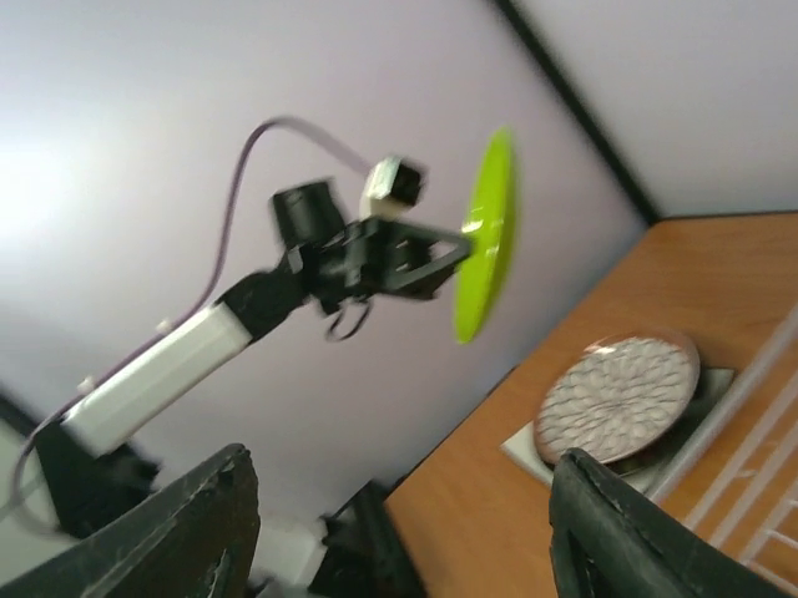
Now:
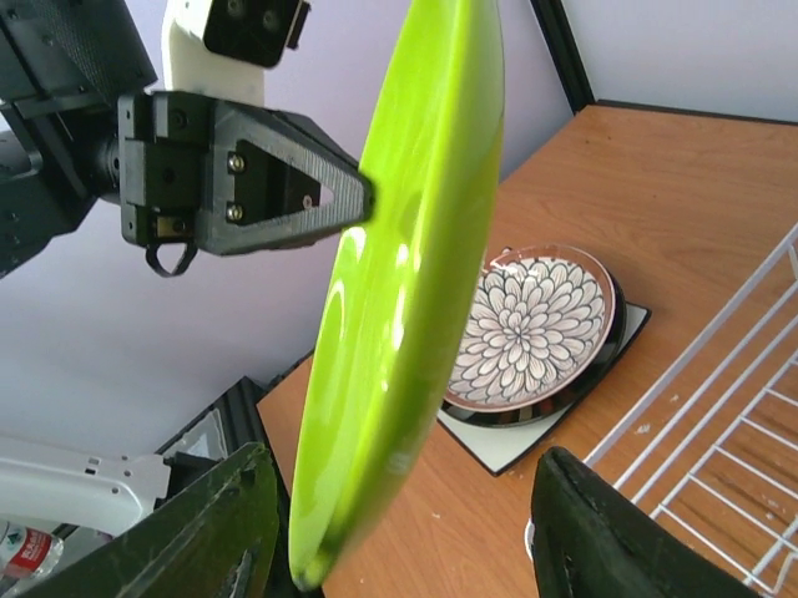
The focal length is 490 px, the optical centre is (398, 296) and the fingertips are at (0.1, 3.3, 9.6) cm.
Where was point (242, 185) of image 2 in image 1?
[405, 253]
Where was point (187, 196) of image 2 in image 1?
[378, 263]
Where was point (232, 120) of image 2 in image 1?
[399, 228]
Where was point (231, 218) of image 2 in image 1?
[399, 271]
